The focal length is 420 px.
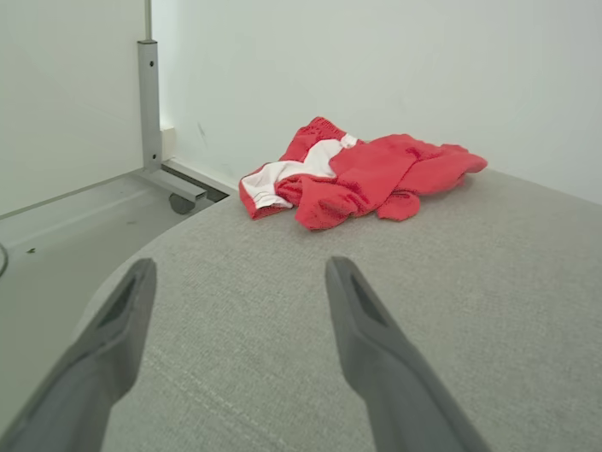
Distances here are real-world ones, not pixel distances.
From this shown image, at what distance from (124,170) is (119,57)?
253 mm

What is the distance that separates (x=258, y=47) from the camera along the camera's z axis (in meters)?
0.852

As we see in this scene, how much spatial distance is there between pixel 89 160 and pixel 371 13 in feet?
2.074

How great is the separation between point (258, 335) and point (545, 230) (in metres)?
0.288

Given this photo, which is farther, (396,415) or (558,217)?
(558,217)

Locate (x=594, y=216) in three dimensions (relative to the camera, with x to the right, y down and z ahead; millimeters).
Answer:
(290, -8, 453)

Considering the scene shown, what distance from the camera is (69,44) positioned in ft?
2.448

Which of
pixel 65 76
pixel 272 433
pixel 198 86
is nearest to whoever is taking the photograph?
pixel 272 433

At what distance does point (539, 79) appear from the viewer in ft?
2.170

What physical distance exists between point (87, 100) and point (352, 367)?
908mm

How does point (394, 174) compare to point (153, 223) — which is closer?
point (394, 174)

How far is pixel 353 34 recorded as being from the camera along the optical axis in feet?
2.496

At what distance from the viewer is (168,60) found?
3.168ft

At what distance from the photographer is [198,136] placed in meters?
0.998

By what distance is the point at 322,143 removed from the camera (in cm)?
49.1

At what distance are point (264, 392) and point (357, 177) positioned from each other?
0.231 metres

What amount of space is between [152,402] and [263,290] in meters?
0.108

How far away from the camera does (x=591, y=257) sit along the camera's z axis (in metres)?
0.370

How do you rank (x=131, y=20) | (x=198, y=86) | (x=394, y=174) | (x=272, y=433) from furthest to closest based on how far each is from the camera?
(x=198, y=86) → (x=131, y=20) → (x=394, y=174) → (x=272, y=433)

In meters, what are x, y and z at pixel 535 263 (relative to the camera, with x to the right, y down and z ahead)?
(0.183, 0.030, 0.351)

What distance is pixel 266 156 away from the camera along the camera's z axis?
0.923 meters

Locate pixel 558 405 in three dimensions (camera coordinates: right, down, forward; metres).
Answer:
(0.143, 0.101, 0.243)
